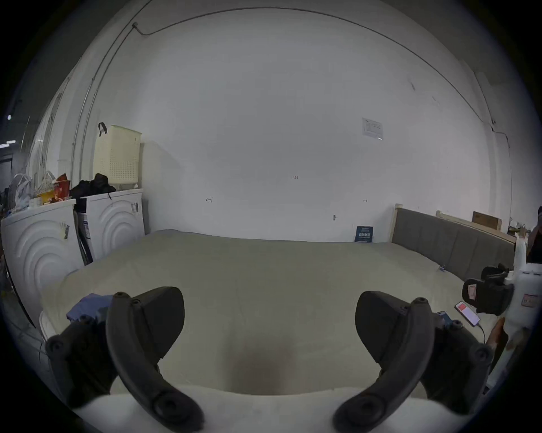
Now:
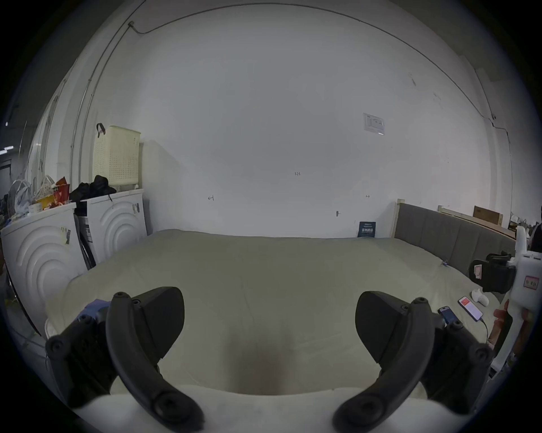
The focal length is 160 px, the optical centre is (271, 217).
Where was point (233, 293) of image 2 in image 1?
[226, 293]
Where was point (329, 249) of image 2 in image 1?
[325, 252]
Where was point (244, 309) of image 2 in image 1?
[236, 309]
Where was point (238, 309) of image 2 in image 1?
[230, 309]
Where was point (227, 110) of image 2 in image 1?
[227, 113]
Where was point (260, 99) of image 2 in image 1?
[259, 103]
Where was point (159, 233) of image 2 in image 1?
[157, 233]
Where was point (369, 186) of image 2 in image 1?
[366, 191]
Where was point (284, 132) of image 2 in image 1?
[282, 135]
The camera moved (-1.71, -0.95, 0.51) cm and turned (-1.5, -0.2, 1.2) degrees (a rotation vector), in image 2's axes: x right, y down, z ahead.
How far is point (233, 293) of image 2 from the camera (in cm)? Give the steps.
Match in image 1: (226, 293)
Lens distortion: too large to triangulate
Depth ≈ 52.0 cm
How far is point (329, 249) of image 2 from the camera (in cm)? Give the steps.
Match in image 1: (325, 252)
Lens distortion: small
Without the rotation = (325, 252) rotated by (1.5, 0.2, -1.2) degrees = (326, 247)
Disparity in x = 326 − 329 = -3 px, too small to triangulate
Depth ≈ 94.8 cm
